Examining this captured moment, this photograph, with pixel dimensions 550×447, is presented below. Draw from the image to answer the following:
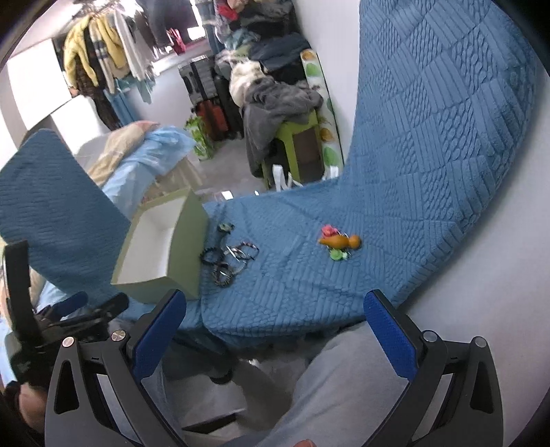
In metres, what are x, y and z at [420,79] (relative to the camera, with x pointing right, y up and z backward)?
(0.177, 0.181, -0.157)

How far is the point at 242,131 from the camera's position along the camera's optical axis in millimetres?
1719

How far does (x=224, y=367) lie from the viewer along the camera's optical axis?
0.60m

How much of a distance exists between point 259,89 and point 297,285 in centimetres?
85.5

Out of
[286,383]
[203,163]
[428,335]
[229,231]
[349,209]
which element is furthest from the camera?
[203,163]

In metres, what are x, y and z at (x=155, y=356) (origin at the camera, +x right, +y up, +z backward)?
(-0.052, -0.055, -0.069)

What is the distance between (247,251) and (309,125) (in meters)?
0.67

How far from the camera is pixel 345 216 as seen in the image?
1.531 ft

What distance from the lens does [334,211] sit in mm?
495

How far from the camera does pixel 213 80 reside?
1.36 metres

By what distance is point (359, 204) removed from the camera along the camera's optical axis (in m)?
0.42

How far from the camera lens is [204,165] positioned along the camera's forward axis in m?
1.62

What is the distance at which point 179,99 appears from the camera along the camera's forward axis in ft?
6.36

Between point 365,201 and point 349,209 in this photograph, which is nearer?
point 365,201

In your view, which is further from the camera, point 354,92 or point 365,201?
point 354,92

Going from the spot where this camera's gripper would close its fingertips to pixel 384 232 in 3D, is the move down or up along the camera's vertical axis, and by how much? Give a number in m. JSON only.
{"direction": "up", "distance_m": 0.031}

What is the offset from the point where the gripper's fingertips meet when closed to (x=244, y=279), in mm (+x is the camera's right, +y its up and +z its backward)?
(-60, -64, -294)

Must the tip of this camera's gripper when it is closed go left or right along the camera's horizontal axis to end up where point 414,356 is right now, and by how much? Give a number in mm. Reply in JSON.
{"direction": "right", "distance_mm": 52}

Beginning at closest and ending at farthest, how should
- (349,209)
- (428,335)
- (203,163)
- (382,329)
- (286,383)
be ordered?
(428,335) → (382,329) → (349,209) → (286,383) → (203,163)

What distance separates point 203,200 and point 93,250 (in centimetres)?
91.2

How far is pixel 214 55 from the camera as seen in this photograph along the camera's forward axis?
56.54 inches

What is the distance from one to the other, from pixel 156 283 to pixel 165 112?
8.294 feet

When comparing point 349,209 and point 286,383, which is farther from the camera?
point 286,383

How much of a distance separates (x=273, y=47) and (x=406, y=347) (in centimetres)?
142.8

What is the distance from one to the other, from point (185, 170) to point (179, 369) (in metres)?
0.99

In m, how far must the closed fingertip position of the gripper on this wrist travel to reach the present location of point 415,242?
0.22

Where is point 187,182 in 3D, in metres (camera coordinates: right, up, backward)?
(-0.497, 0.271, -1.124)
